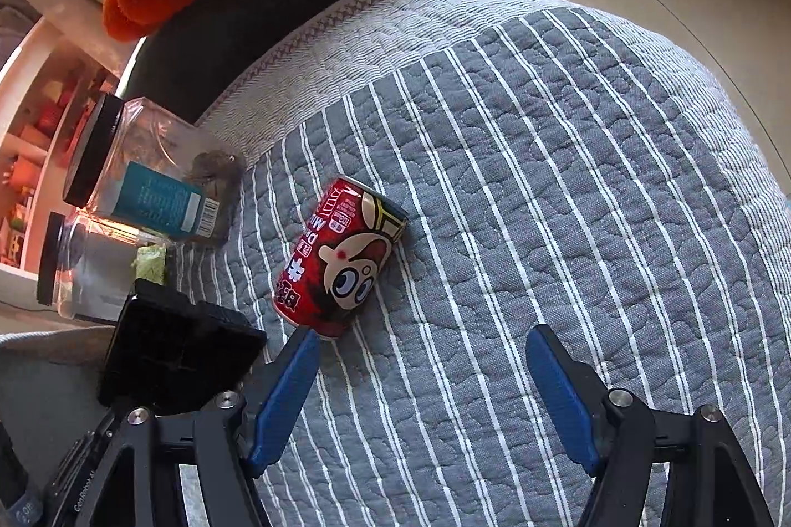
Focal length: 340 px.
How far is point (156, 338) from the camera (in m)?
0.160
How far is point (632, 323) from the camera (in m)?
0.155
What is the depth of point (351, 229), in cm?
17.7
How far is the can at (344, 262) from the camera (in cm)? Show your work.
True size ≈ 4.8 cm
Edge pixels: (299, 239), (375, 279)
Size in pixels = √((375 − 299)² + (279 − 239)²) = 86 px
Distance = focal length × true size ÷ size in pixels = 340 × 4.8 ÷ 86 = 19.0 cm
